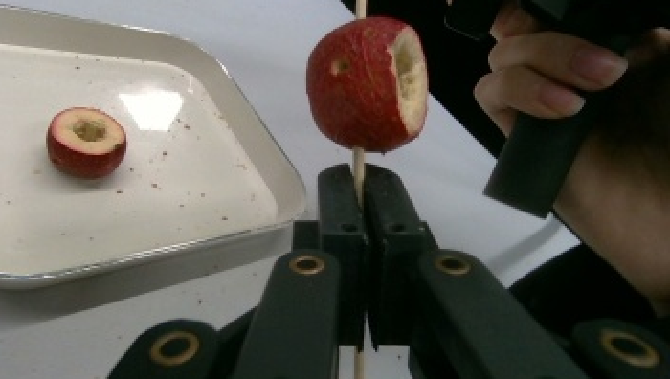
Operator: How far from the camera would you say the surface at x=8, y=171 is? I need it in metres.
Robot: Approximately 0.150 meters.
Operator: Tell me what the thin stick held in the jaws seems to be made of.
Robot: It seems to be made of wood.
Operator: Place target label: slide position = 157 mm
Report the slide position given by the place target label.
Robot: The slide position is 157 mm.
Operator: how far away is the white tray at x=280, y=205 from the camera in this shot
I need it in metres.
Robot: Approximately 0.218 meters.
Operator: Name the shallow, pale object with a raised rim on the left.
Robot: A tray.
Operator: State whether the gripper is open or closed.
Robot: Closed, around a thin stick.
